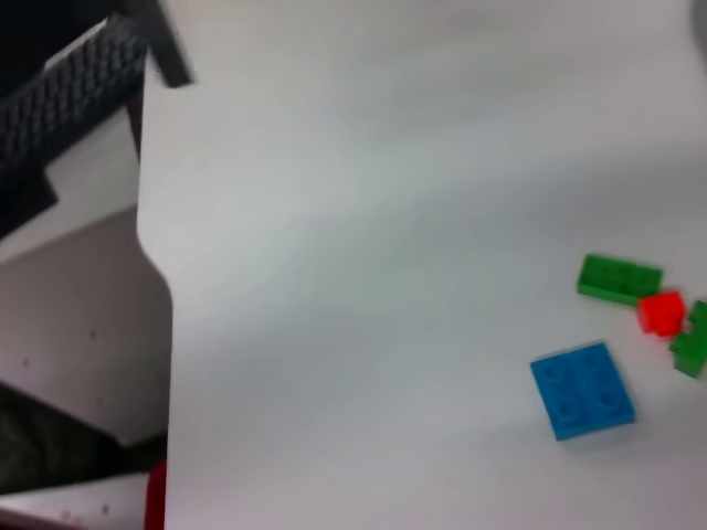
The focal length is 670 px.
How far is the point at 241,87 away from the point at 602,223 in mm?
234

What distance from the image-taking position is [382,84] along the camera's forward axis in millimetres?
387

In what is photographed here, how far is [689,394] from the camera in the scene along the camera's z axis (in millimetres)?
262

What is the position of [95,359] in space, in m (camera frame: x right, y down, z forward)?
(-0.319, 0.109, 0.813)

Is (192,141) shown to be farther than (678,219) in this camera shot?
Yes

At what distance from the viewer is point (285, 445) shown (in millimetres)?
296

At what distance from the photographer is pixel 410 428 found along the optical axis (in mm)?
285

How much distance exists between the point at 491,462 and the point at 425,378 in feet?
0.147

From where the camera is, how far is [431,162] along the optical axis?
350 mm

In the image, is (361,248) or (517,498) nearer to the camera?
(517,498)

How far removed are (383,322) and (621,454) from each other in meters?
0.114

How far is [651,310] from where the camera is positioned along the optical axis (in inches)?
10.56

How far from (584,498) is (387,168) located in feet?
0.614

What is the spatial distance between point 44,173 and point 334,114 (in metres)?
0.467

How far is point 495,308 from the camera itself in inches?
11.85

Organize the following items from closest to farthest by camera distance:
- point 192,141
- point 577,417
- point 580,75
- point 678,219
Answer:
point 577,417
point 678,219
point 580,75
point 192,141

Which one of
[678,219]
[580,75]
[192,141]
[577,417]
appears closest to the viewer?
[577,417]

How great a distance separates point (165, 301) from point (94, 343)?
110 mm

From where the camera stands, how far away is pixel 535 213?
0.319m

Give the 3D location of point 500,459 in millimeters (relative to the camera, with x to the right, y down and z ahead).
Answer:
(56, 76, 269)

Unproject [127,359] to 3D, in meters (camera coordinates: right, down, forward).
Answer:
(-0.292, 0.114, 0.845)

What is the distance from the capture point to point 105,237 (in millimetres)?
662
